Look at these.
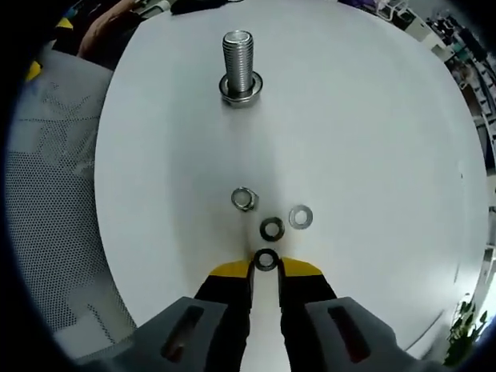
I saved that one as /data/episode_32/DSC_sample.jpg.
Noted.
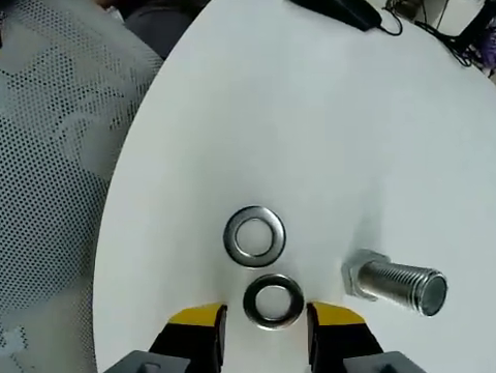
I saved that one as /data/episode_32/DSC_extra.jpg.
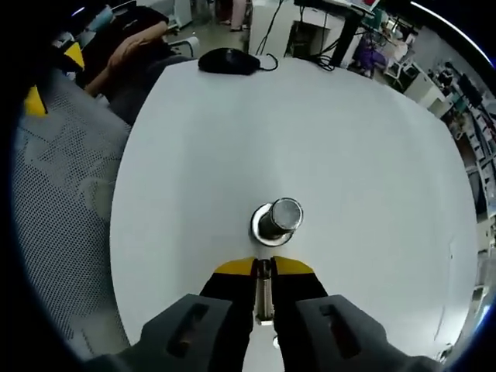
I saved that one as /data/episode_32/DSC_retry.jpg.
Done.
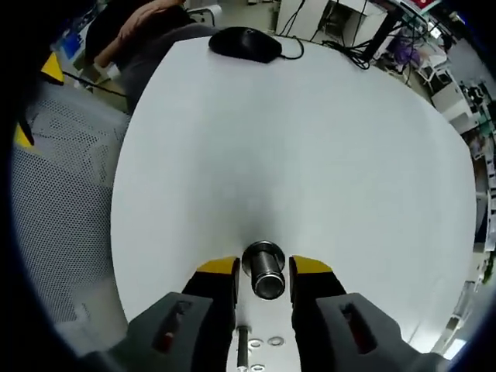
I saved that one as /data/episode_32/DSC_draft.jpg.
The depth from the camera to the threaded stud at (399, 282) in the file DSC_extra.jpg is 0.07 metres.
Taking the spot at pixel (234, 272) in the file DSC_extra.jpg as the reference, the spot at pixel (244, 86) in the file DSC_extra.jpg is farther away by 0.03 metres.
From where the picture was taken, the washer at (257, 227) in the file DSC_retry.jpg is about 0.13 metres away.
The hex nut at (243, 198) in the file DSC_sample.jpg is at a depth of 0.13 metres.
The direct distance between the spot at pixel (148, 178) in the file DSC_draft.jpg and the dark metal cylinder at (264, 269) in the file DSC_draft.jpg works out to 0.16 metres.
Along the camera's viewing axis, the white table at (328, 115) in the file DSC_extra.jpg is 0.15 metres out.
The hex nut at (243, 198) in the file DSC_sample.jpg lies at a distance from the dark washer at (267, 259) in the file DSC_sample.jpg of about 0.05 metres.
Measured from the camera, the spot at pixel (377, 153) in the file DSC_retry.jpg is 0.19 metres away.
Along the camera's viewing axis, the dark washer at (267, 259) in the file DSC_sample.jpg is 0.13 metres out.
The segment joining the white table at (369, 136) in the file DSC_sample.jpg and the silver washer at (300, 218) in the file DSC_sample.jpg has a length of 0.11 metres.
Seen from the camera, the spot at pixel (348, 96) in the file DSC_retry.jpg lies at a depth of 0.24 metres.
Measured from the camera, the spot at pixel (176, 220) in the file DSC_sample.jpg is 0.13 metres away.
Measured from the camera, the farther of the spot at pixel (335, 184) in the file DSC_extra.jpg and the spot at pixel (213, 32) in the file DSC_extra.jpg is the spot at pixel (213, 32) in the file DSC_extra.jpg.
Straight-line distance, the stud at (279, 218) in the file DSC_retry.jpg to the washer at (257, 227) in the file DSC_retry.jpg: 0.05 metres.
